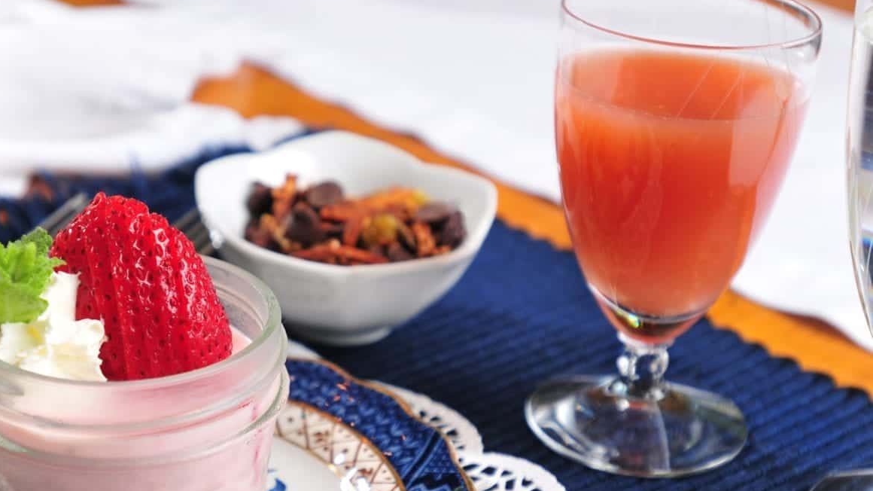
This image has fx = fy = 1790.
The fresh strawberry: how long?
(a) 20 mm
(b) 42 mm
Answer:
(b) 42 mm
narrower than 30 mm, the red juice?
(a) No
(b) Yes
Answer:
(a) No
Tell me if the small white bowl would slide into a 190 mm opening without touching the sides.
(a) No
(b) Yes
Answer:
(b) Yes
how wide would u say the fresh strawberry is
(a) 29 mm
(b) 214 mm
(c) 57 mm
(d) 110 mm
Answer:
(a) 29 mm
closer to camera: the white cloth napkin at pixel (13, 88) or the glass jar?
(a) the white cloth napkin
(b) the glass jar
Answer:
(b) the glass jar
